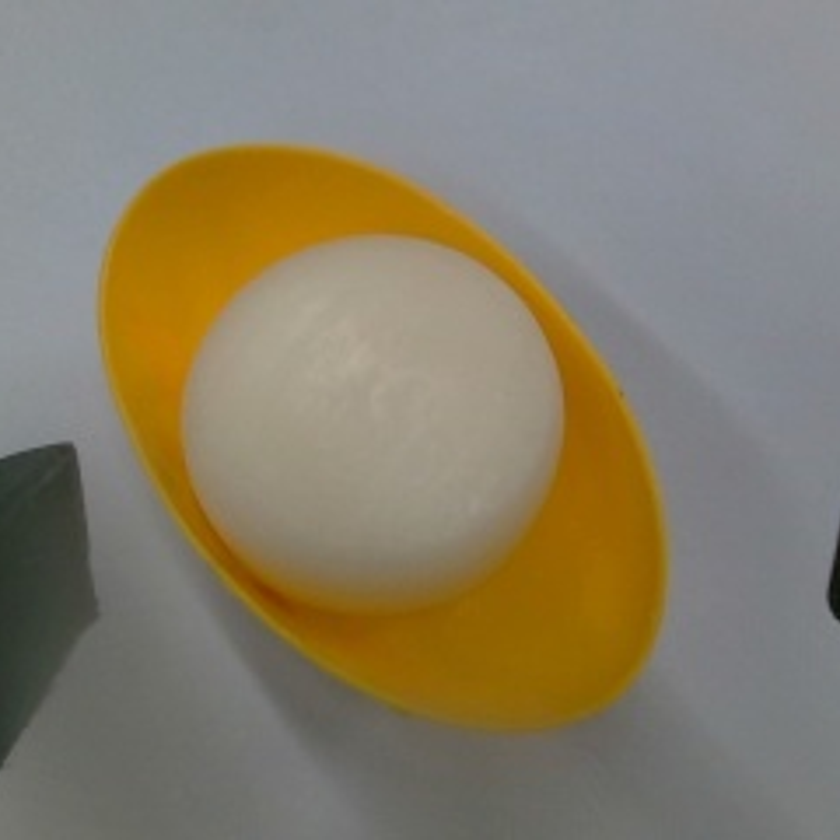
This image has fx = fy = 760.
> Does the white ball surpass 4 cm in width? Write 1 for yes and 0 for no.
1
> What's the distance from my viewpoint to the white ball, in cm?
12.3
